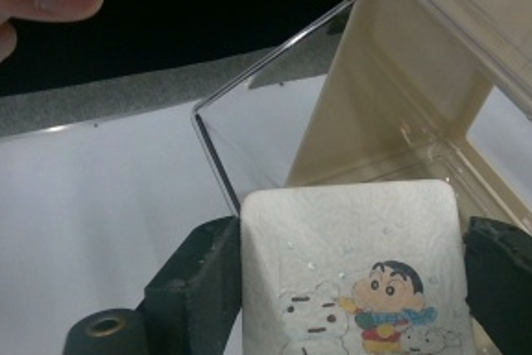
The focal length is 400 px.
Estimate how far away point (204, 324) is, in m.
0.070
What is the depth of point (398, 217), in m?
0.089
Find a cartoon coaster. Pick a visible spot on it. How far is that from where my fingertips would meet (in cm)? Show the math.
Where the fingertips would meet: at (350, 244), depth ≈ 11.2 cm
Cartoon coaster: at (359, 346), depth ≈ 8.2 cm
Forward = object depth - fingertip depth = 8.2 - 11.2 = -3.0 cm
Right of the fingertips ≈ -0.1 cm
Down from the fingertips ≈ 1.9 cm
Straight-line distance = √(forward² + right² + down²) = √((-3.0)² + (-0.1)² + 1.9²) = 3.6 cm
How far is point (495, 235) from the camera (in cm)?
8.2
